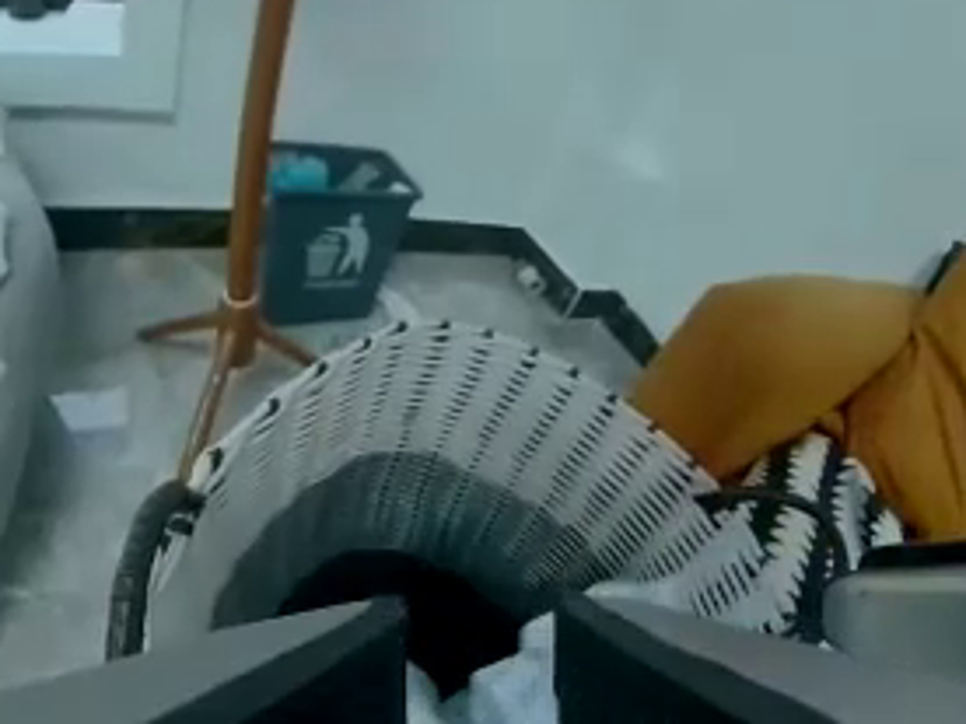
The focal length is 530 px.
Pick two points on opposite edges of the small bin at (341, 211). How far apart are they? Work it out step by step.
Actual size: about 30.1 cm
Edges: (333, 321), (346, 150)
Apparent size = sqrt((346 - 333)^2 + (321 - 150)^2) = 171 px
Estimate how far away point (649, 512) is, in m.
0.395
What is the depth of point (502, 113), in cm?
107.3
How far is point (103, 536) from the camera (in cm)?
54.6
